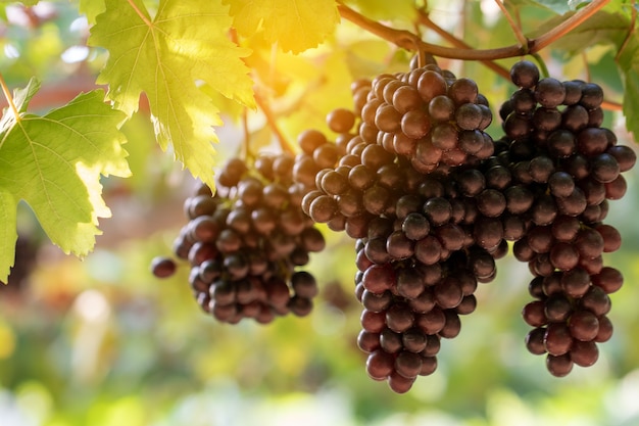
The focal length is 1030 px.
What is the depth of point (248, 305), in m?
0.81
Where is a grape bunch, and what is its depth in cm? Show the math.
Pixel: (408, 211)
Opposite edges: (402, 74), (411, 383)
Apparent span = √((411 - 402)² + (383 - 74)²) = 309 px
Physical span ≈ 19.3 cm
Depth = focal length · physical span / apparent span = 1030 · 19.3 / 309 = 64.3 cm
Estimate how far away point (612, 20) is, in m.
0.75
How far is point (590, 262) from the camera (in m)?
0.66
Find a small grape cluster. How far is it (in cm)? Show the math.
Pixel: (563, 211)
Opposite edges: (554, 80), (570, 371)
Apparent span = √((570 - 554)² + (371 - 80)²) = 291 px
Physical span ≈ 18.6 cm
Depth = focal length · physical span / apparent span = 1030 · 18.6 / 291 = 65.8 cm
